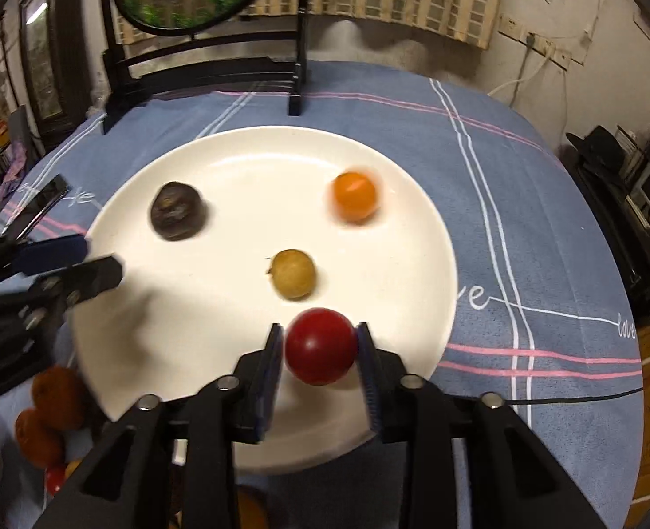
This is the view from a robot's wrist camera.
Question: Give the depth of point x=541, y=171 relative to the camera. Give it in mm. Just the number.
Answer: 260

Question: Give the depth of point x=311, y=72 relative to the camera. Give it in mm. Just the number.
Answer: 399

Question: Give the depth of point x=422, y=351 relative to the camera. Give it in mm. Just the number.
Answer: 124

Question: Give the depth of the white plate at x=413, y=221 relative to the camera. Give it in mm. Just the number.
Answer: 177

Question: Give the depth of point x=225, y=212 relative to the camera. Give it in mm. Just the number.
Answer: 197

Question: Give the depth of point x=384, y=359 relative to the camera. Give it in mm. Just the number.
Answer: 91

